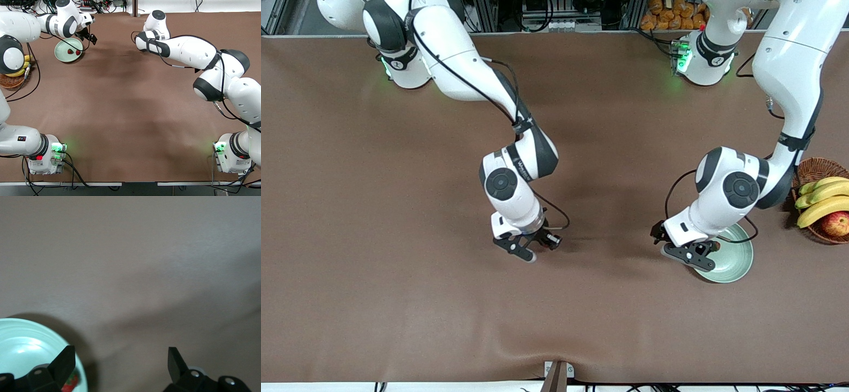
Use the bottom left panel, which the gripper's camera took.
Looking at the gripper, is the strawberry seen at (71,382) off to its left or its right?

Left.

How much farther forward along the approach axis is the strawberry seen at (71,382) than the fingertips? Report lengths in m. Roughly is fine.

Estimated 0.03 metres.

